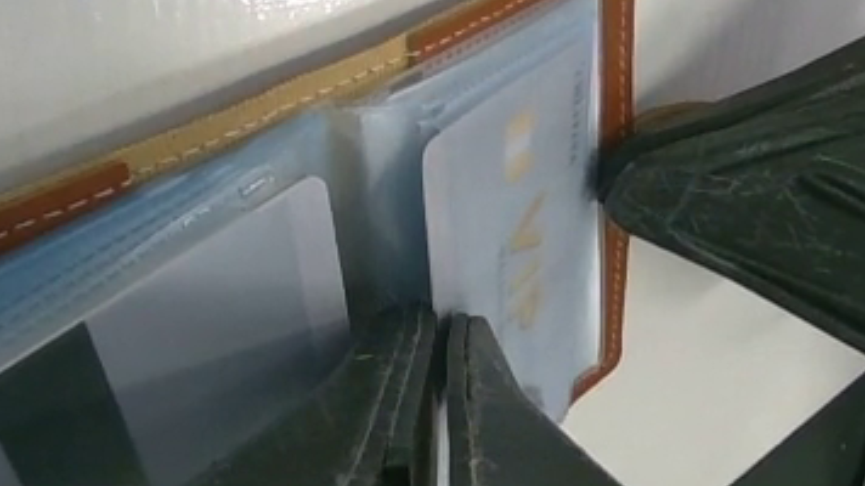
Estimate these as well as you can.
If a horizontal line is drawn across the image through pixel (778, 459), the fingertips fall above it.
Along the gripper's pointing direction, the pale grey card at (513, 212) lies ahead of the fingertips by 2.4 centimetres.
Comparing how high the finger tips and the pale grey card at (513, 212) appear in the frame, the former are lower.
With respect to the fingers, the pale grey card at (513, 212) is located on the right.
